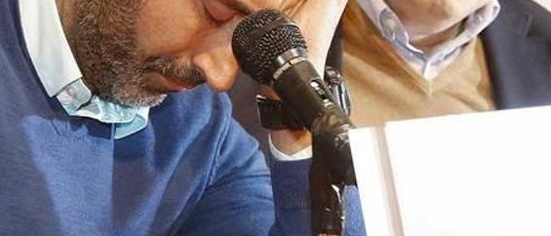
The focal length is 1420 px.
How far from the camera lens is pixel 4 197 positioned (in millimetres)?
1404

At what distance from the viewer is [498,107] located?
2213mm

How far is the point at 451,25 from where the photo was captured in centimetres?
216

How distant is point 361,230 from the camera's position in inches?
59.6

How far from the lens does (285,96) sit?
1.11 metres

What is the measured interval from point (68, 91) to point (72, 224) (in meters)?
0.14

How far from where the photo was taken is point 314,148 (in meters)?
1.08

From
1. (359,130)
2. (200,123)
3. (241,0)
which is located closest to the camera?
(359,130)

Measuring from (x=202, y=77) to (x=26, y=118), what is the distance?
0.18m

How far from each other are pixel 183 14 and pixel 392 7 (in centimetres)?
76

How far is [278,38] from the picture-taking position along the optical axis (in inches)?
45.0

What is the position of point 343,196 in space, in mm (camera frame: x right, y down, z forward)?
(52, 60, 1083)

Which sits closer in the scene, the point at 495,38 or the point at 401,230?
the point at 401,230

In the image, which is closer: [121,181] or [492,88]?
[121,181]

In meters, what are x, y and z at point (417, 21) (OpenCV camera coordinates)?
(0.21, -0.14, 2.12)

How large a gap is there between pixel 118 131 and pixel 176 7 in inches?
7.1

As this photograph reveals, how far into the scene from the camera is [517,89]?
7.35 feet

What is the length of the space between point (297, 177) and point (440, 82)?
2.53ft

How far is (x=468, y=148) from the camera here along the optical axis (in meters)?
1.04

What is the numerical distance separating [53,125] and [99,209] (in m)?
0.10

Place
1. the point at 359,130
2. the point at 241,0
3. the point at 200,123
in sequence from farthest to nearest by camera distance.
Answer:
the point at 200,123, the point at 241,0, the point at 359,130

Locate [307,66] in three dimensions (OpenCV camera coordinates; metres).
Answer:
(0.03, -0.04, 1.12)

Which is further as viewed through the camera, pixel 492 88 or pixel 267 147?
pixel 492 88
